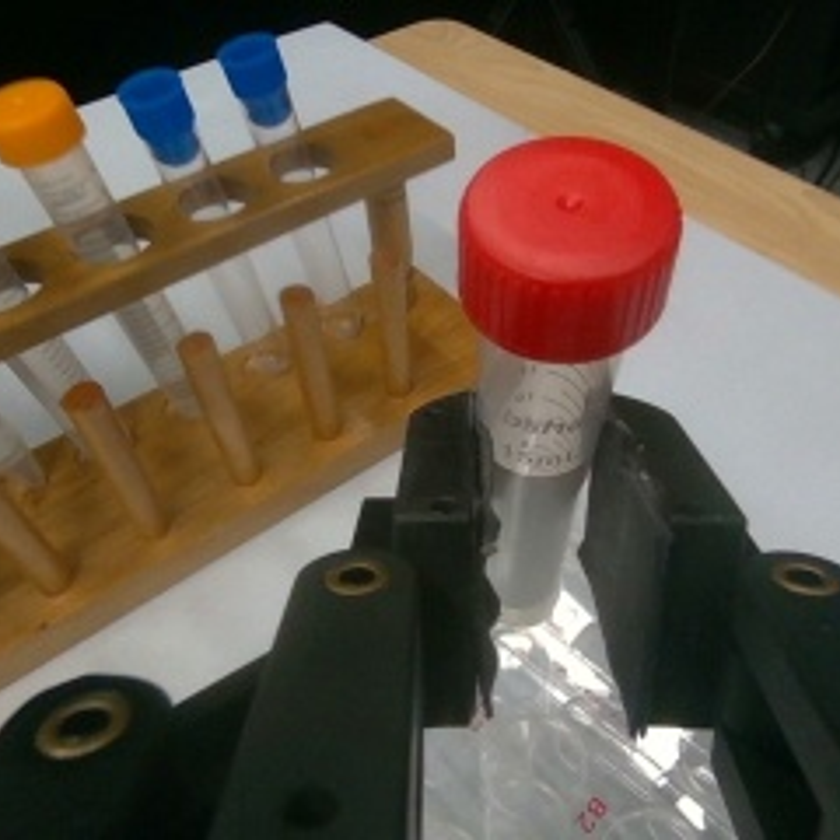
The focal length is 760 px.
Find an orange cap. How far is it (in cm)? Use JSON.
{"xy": [33, 127], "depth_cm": 17.2}
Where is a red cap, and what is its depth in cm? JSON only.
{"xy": [572, 222], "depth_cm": 5.7}
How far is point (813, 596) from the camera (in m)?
0.067
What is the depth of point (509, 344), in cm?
6.4
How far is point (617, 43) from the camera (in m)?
1.423
